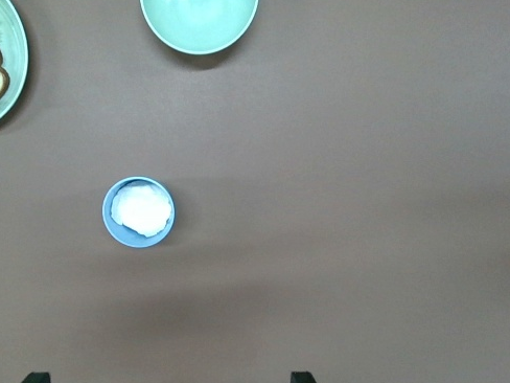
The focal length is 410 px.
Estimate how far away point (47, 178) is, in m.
0.53
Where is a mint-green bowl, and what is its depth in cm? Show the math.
Position in the image: (201, 9)
Edges: (143, 13), (254, 13)
Apparent span = 254 − 143 = 111 px
Real span ≈ 12.6 cm
Distance from the camera = focal length × real span / apparent span = 410 × 12.6 / 111 = 46.5 cm
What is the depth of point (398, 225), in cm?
55.2
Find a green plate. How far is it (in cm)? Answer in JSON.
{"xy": [17, 35], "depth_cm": 48.4}
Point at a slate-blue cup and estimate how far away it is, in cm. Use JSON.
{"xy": [138, 211], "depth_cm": 53.6}
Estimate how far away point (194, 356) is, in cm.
58.2
